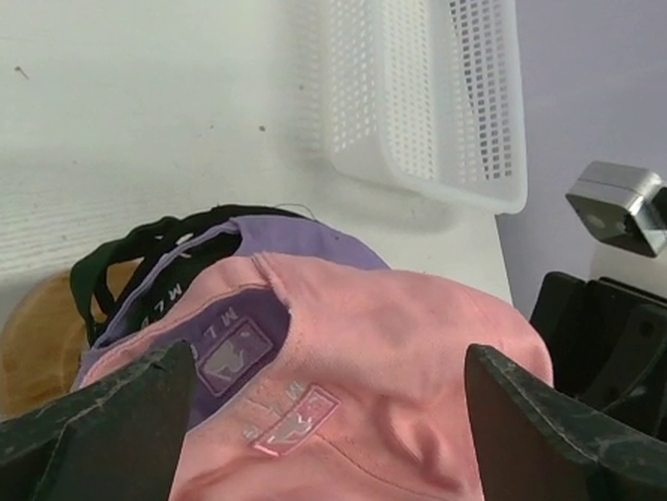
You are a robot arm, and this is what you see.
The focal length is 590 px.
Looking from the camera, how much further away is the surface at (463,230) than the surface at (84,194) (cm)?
about 35.1 cm

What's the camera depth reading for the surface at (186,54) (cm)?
about 51.3 cm

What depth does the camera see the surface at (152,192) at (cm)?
about 47.0 cm

